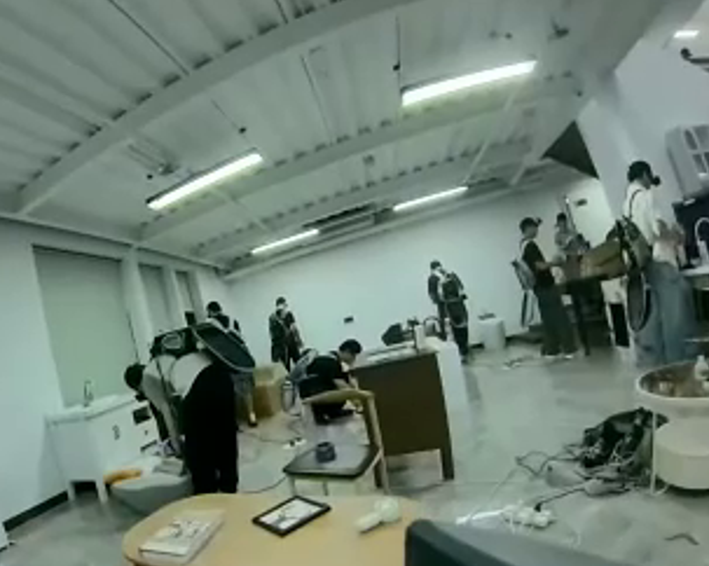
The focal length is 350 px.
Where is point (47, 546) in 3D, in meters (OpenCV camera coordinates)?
(-1.698, 1.602, 1.187)

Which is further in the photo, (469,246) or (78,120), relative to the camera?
(469,246)

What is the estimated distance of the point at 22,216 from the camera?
2.127 metres

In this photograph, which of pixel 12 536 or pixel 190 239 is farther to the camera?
pixel 190 239

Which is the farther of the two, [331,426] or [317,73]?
[331,426]

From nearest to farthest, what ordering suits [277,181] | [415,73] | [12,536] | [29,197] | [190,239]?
1. [12,536]
2. [29,197]
3. [415,73]
4. [277,181]
5. [190,239]

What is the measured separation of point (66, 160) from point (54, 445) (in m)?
2.388

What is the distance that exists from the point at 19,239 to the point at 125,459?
2.291 meters

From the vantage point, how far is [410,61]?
293.6 cm

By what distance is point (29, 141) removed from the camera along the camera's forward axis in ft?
5.755

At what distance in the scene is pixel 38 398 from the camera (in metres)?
1.954

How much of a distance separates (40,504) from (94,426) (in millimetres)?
819

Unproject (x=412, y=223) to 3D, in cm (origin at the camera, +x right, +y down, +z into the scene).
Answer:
(91.5, -91.7, 592.0)

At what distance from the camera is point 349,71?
9.174ft

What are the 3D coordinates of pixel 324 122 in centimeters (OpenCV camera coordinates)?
(-21.0, -152.4, 342.6)

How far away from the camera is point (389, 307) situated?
5554 millimetres

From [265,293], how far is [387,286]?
182.9 cm

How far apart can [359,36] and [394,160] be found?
2.497 m

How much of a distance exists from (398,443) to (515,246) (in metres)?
4.848

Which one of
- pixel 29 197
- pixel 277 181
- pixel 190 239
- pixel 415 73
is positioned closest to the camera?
pixel 29 197

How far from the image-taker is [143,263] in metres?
4.171

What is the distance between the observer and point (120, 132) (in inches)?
79.73

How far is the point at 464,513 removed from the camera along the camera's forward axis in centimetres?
158.7
